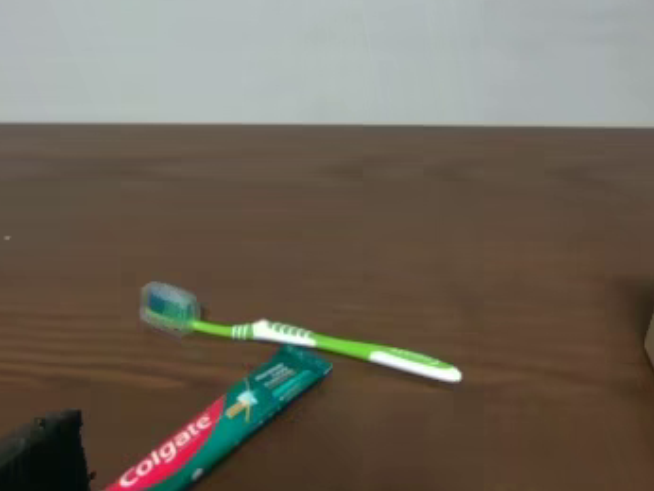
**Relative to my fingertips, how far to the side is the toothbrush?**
116 millimetres to the left

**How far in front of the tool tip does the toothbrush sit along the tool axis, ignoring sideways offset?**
227 millimetres

